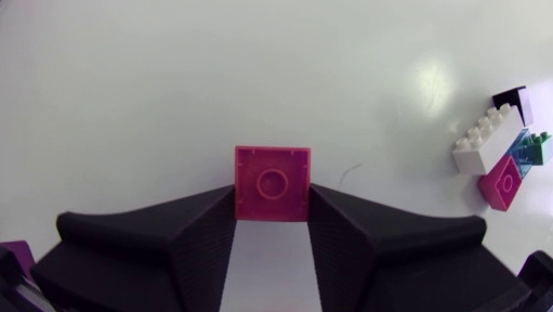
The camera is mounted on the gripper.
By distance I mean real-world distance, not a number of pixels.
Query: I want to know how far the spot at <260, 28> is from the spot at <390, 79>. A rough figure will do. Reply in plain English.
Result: Around 0.10 m, point to point.
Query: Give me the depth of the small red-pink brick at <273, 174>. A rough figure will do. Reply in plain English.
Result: Roughly 0.10 m from the viewpoint.
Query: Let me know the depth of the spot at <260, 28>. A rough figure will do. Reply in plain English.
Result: About 0.15 m.
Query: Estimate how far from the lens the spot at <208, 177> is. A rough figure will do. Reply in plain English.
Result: Maybe 0.15 m.
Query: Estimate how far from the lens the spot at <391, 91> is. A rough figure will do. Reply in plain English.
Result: It's about 0.15 m away.
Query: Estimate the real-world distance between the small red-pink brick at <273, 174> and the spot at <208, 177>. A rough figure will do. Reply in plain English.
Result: Looks like 0.07 m.
